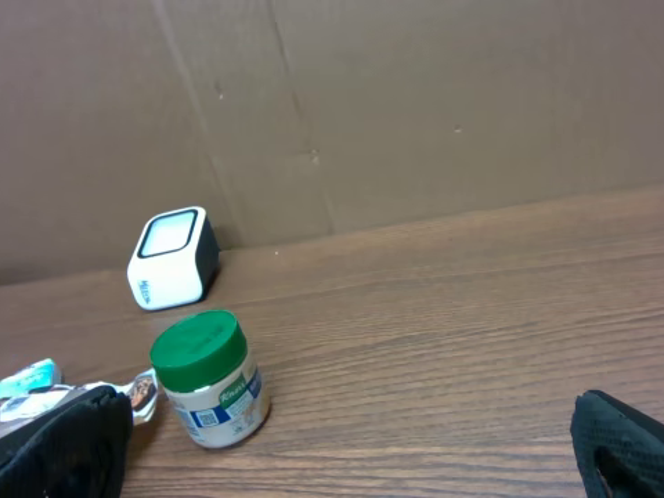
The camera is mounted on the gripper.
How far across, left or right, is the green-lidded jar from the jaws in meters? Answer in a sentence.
To line the gripper up with the green-lidded jar, it needs to move 0.107 m left.
